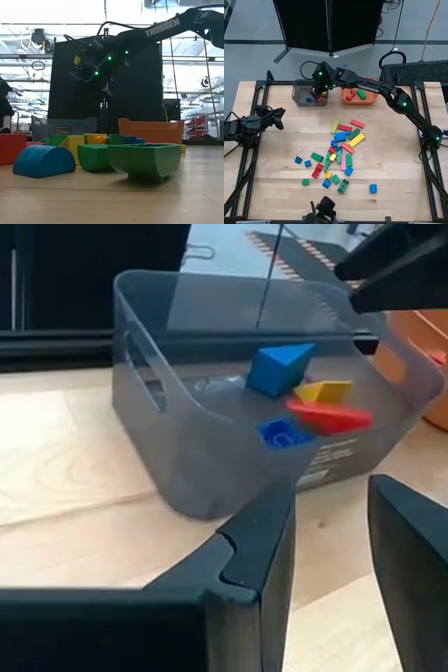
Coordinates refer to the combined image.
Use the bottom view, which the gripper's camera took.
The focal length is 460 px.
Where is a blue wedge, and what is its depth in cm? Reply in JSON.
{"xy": [279, 368], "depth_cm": 35.5}
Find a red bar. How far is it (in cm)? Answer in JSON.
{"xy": [327, 416], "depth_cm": 33.8}
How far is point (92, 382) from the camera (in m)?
0.31
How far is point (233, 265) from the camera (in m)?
2.70
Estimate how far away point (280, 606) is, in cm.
7.4
